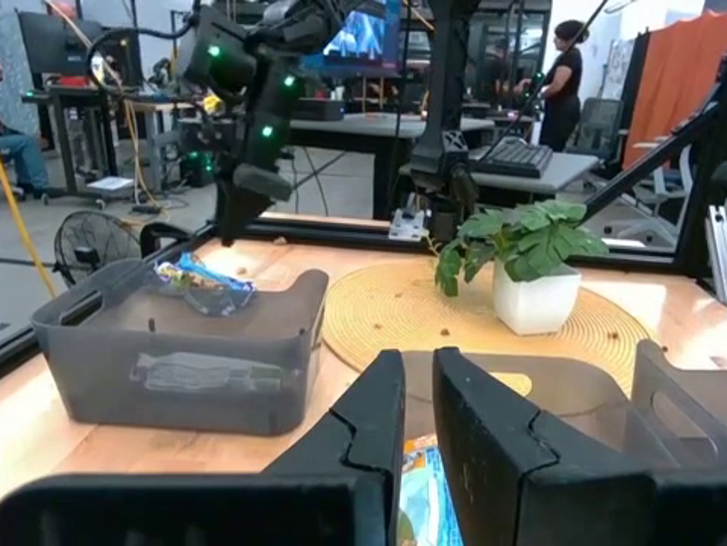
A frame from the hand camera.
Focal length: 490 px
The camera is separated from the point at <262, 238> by 0.80 m.
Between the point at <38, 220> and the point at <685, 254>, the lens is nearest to the point at <685, 254>.
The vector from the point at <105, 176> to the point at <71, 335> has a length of 4.64 m.
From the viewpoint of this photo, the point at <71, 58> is 3.91 m away.
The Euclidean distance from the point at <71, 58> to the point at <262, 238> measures 4.13 m.
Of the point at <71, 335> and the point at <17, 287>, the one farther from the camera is the point at <17, 287>.
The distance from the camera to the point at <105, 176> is 4.37 m.
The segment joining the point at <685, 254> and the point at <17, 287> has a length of 3.19 m.
